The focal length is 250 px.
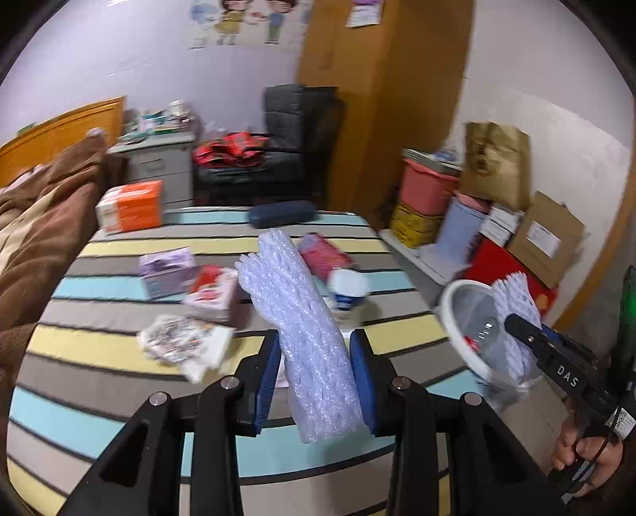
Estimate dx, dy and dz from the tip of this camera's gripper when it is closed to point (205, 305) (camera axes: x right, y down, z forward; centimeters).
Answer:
(-10.8, -0.4, 9.6)

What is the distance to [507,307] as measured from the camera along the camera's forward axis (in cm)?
18.1

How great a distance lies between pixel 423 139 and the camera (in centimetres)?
91.3

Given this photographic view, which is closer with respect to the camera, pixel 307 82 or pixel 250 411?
pixel 250 411

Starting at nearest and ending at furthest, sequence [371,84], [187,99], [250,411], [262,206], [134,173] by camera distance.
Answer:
1. [250,411]
2. [262,206]
3. [371,84]
4. [134,173]
5. [187,99]

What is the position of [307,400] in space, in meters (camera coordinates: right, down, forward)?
(-0.003, 0.053, 0.093)

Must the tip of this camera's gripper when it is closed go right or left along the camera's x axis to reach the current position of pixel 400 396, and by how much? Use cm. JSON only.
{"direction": "right", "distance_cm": 2.8}

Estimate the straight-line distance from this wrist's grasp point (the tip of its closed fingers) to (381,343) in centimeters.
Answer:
16.9

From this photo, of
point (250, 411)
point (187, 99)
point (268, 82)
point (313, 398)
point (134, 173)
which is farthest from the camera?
point (268, 82)

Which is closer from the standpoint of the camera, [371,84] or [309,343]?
[309,343]

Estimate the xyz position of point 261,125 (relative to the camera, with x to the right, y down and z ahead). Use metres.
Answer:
(-0.327, -0.929, 1.300)

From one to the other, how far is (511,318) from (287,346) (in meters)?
0.204

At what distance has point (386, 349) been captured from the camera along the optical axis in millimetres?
267

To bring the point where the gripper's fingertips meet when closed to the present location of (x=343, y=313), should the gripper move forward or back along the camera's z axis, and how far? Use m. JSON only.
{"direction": "forward", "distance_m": 0.125}

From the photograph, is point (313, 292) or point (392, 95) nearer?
point (313, 292)

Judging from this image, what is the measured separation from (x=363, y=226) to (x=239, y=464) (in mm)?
480

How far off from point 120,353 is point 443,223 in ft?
3.709

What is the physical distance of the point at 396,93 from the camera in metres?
0.721

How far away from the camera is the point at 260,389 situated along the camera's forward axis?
0.073 meters

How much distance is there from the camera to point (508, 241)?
2.276 feet

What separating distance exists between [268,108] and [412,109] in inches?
24.55

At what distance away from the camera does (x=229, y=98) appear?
3.614 feet

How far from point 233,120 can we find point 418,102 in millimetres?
1034

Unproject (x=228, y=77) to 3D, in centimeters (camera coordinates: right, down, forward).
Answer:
(-49.3, -113.6, 100.9)

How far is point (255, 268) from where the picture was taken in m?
0.130

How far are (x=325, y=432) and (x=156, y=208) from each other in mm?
429

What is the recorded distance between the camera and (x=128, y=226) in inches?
13.65
